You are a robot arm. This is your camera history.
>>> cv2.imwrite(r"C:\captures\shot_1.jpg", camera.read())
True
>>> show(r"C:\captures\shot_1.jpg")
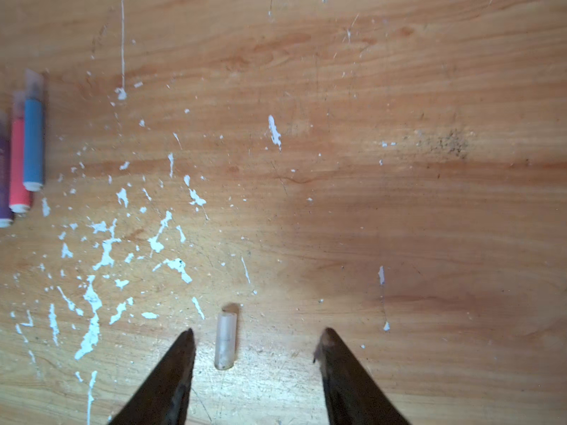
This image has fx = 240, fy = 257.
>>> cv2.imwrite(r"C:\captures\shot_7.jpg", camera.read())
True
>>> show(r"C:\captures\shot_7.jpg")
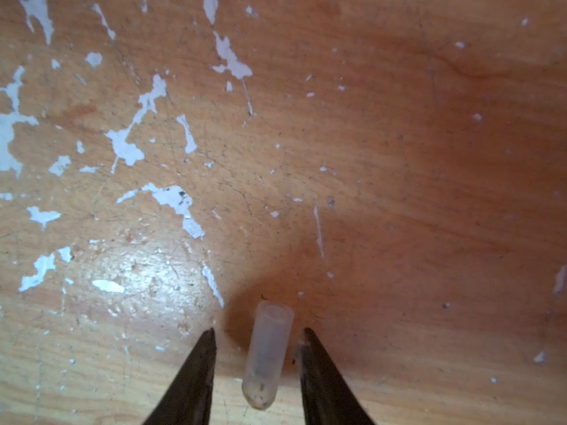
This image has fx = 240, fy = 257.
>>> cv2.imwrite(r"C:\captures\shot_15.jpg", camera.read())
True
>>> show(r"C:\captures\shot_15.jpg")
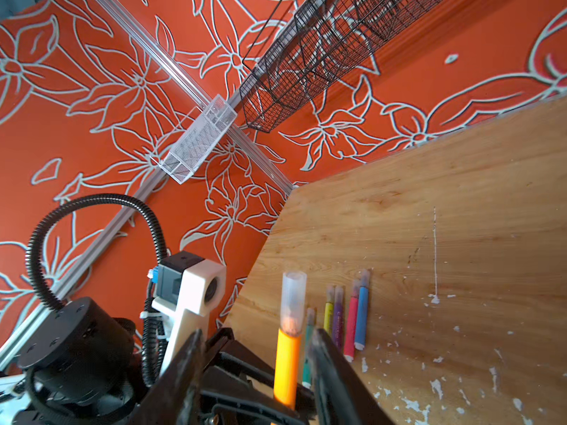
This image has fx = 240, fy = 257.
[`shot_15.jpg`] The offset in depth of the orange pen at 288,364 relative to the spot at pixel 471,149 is -34.3 cm.
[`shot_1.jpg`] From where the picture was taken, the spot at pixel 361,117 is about 20.5 cm away.
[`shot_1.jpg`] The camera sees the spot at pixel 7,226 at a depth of 23.1 cm.
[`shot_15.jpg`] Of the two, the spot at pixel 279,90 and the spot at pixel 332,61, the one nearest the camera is the spot at pixel 332,61.
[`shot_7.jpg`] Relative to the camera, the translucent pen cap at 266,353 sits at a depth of 9.6 cm.
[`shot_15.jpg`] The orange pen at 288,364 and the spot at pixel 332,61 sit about 57.8 cm from each other.
